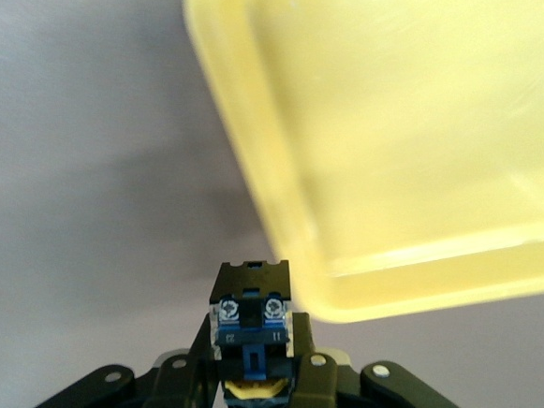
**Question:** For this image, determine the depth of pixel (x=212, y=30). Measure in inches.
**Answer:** 7.2 inches or so.

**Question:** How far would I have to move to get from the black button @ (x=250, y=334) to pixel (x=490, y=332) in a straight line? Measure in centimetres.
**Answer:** The distance is about 30.2 centimetres.

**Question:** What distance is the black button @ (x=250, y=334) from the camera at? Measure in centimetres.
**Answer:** 12.4 centimetres.

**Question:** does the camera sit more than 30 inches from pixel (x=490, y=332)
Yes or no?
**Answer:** No

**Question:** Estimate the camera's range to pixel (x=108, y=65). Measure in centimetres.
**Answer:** Approximately 21.7 centimetres.

